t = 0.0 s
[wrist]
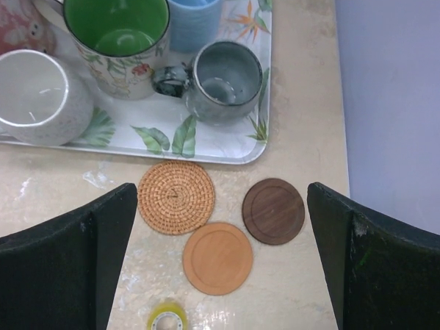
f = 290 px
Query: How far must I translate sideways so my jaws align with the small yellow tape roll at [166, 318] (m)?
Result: left: 0.068 m
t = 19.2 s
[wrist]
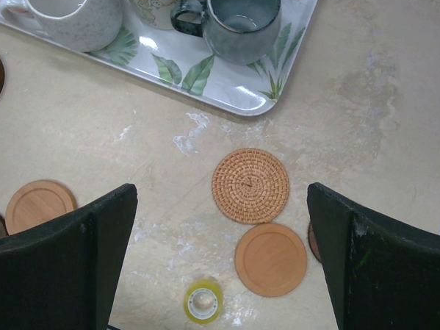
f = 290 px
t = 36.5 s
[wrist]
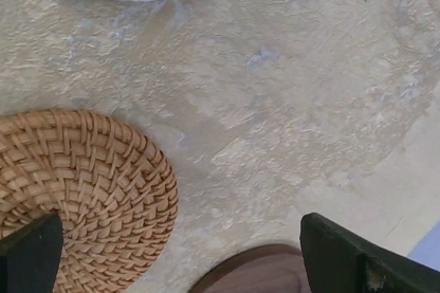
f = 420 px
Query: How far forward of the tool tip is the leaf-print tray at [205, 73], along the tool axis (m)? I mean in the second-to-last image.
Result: 0.252 m
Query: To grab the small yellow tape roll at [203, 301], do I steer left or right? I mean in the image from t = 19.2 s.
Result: left
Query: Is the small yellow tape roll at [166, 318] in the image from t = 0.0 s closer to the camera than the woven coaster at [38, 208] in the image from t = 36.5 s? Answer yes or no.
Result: no
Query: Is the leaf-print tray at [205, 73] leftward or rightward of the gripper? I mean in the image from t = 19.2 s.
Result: left
